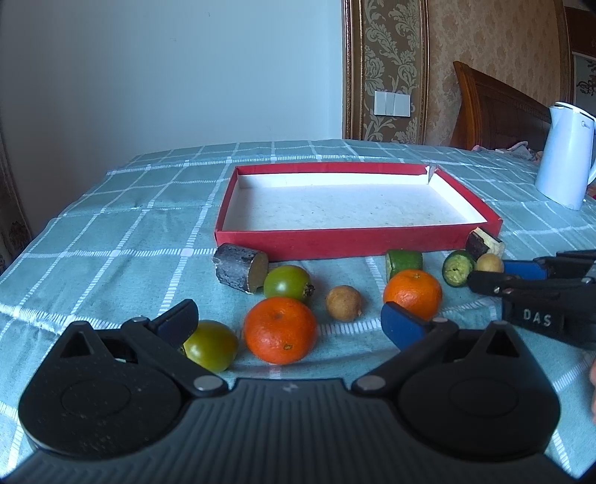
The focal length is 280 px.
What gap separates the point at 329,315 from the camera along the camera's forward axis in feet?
0.64

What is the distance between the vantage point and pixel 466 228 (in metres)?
0.24

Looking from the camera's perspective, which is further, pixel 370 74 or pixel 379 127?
pixel 379 127

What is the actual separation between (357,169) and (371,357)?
30.4 centimetres

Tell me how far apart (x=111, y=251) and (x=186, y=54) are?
2.385 ft

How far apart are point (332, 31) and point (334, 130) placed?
1.224 feet

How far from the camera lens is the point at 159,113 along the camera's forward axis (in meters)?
0.76

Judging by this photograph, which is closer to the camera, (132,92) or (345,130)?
(132,92)

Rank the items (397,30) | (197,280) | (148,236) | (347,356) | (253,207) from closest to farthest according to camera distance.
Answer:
(347,356) < (197,280) < (148,236) < (253,207) < (397,30)

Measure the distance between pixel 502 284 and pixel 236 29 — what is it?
930 mm

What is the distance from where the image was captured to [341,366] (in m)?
0.16

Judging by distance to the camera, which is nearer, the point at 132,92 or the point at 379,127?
the point at 132,92

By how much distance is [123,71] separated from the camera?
64.3cm

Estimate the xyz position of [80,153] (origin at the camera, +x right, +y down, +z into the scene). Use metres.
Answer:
(-0.702, -0.276, 0.710)

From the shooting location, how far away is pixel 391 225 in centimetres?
30.9

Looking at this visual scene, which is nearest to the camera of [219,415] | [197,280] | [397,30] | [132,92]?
[219,415]

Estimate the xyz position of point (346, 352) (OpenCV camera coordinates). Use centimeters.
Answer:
(3.7, 7.7, 16.8)

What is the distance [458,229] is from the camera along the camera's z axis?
0.24 metres

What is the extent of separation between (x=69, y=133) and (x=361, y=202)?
3.047 ft

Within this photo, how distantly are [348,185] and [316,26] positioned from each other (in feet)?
2.40

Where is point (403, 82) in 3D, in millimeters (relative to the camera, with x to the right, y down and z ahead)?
(434, -579, 870)

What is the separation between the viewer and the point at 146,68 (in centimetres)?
66.7

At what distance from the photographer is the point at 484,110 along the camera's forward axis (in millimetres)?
985
